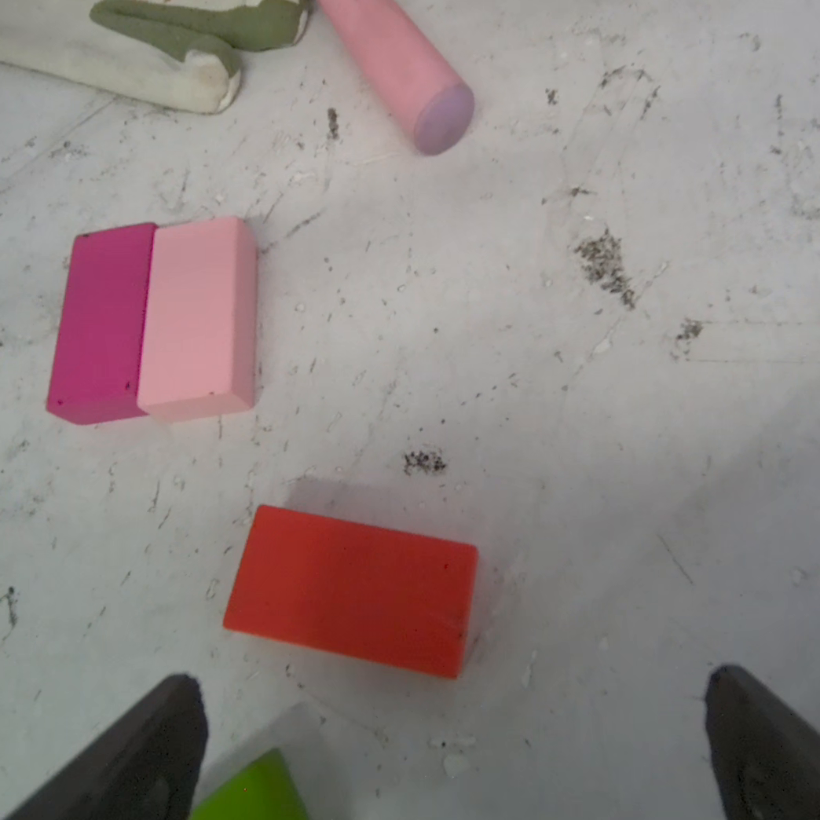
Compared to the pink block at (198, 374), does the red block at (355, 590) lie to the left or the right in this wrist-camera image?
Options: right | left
right
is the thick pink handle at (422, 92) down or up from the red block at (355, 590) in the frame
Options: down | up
up
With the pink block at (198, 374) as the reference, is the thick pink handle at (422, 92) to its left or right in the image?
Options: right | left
right
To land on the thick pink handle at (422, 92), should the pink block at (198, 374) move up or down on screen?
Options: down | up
up
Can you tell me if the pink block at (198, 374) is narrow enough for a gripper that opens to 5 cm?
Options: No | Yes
Yes
